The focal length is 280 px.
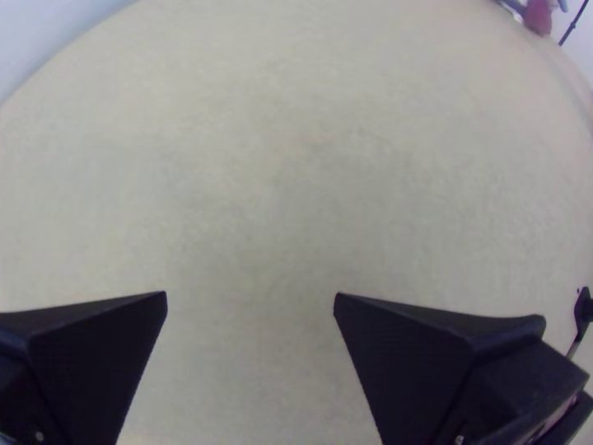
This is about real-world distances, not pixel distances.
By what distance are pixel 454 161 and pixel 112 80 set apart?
14.89 inches

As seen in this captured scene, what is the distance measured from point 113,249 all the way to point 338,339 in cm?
19.4

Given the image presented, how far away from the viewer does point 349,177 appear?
224mm

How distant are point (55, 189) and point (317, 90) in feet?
0.932

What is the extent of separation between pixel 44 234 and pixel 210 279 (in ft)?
0.616

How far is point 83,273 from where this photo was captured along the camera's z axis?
0.634ft

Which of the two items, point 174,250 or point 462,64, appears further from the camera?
point 462,64

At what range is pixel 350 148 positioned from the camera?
23.1 cm

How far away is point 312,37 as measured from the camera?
27.1cm

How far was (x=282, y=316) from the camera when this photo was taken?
193mm

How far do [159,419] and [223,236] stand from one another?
0.160m

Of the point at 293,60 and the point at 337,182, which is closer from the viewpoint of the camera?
the point at 337,182

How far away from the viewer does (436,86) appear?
25.9 cm

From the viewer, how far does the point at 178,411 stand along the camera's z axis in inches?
6.63

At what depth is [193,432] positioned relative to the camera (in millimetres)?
164

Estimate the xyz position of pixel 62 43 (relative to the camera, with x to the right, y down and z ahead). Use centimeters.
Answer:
(-38.1, -31.9, 28.6)

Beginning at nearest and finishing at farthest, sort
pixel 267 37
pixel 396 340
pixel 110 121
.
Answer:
1. pixel 396 340
2. pixel 110 121
3. pixel 267 37

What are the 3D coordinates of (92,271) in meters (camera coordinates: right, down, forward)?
(-0.172, 0.042, 0.194)

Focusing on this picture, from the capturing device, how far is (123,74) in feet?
0.837

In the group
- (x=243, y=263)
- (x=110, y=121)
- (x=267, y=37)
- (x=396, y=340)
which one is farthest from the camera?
(x=267, y=37)

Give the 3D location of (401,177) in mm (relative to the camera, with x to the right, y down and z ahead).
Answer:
(89, -37, 226)

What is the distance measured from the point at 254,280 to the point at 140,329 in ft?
0.409

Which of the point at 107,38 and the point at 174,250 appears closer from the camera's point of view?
the point at 174,250
